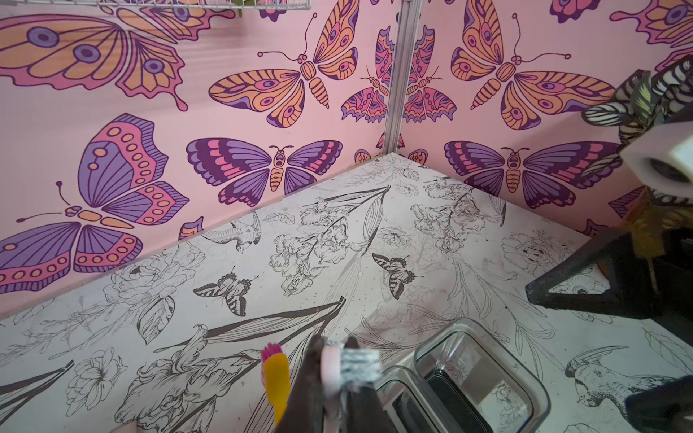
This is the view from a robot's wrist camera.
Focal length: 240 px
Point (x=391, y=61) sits 0.661 m from the camera.
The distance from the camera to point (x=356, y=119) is 0.667 m.
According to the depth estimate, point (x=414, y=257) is 0.430 m from the camera.
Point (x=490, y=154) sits 0.590 m from the camera.
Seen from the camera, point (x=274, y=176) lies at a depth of 0.572 m.
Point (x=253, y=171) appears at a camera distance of 0.532 m.
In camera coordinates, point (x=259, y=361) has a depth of 0.297 m.
